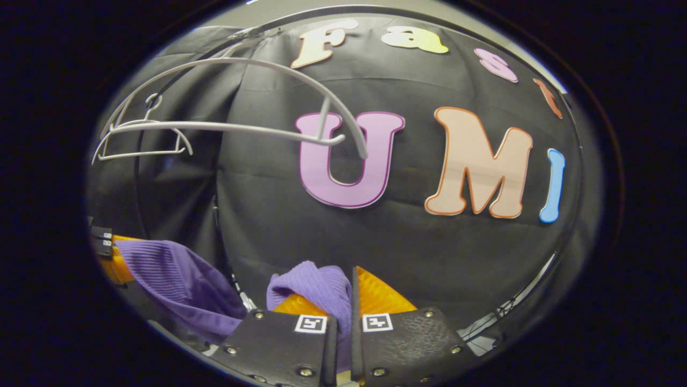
Operator: What is the depth value of the surface at (311, 114)? Use a full sentence.
Robot: The image puts the surface at (311, 114) at a depth of 0.450 m.
Operator: The surface at (445, 119): more than 0.2 m from the lens or not?
Robot: Yep
Operator: Less than 0.71 m from the camera: is that where the surface at (449, 194) is?
Robot: Yep
Operator: At what distance from the camera does the surface at (382, 269) appear? Use a full sentence.
Robot: The distance from the camera to the surface at (382, 269) is 0.445 m.
Operator: Camera-to-surface at (408, 289) range? Use a full sentence.
Robot: Relative to the camera, the surface at (408, 289) sits at a depth of 0.429 m.
Operator: The surface at (449, 194) and the surface at (382, 269): distance? Use a full sentence.
Robot: The distance separating the surface at (449, 194) and the surface at (382, 269) is roughly 0.294 m.
